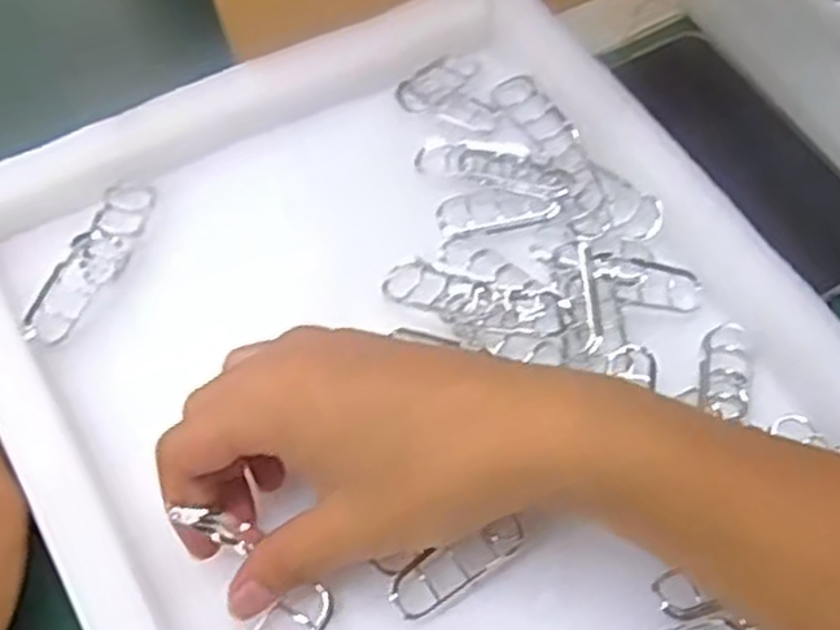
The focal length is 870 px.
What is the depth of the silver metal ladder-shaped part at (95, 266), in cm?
35.7
